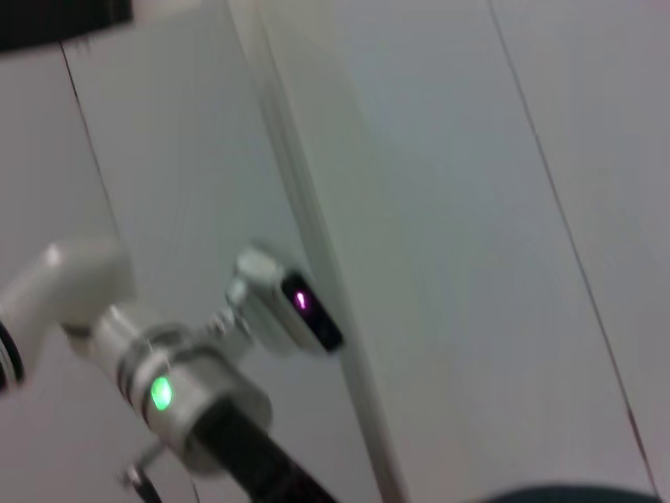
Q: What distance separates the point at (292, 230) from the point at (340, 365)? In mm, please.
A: 275mm
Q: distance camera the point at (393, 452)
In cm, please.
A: Estimated at 113.0cm.
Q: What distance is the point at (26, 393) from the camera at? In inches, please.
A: About 45.7in.
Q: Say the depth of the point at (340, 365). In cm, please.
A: Close to 120.8cm.
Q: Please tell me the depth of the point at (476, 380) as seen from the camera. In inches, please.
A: It's roughly 29.3in from the lens.
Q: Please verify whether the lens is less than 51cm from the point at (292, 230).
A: no
